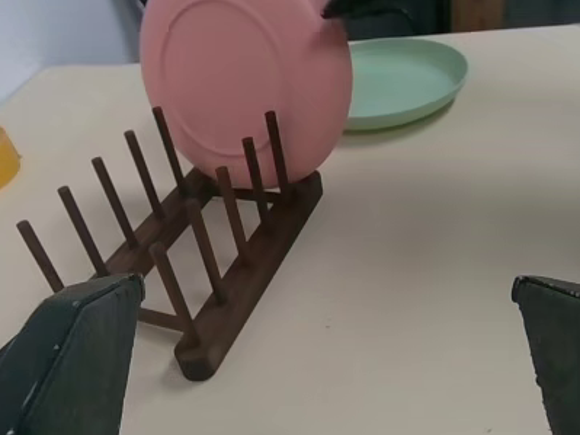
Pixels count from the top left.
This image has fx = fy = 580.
Q: Would the spot at pixel <79, 419> be farther from the viewpoint than the spot at pixel <489, 109>? Reply YES or NO.
A: NO
Q: is the spot at pixel <45, 303> more distant from the lens than the spot at pixel <239, 154>
Reply YES or NO.
A: NO
Q: Can you tell how far the spot at pixel <117, 390> is from the camera?
A: About 8.8 cm
Q: From the camera, how far is the spot at pixel <189, 5>?
A: About 36.9 cm
Q: So how far away from us is the spot at pixel <202, 317> in this picture?
A: About 33.9 cm
